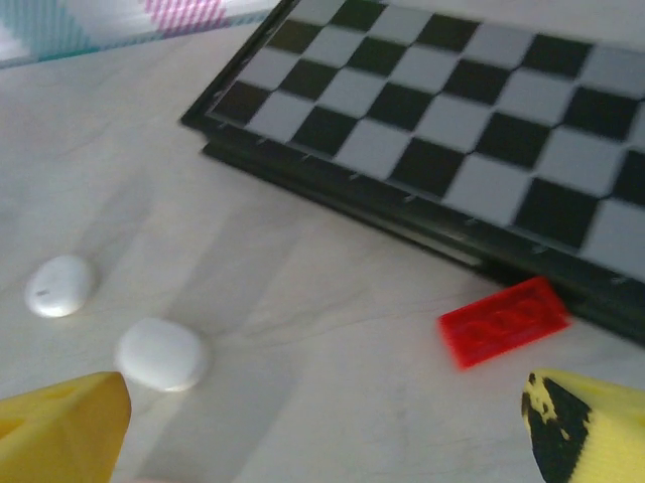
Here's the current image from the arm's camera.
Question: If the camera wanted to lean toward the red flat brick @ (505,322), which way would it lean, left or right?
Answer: right

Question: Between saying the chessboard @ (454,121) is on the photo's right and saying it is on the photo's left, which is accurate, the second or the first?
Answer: the first

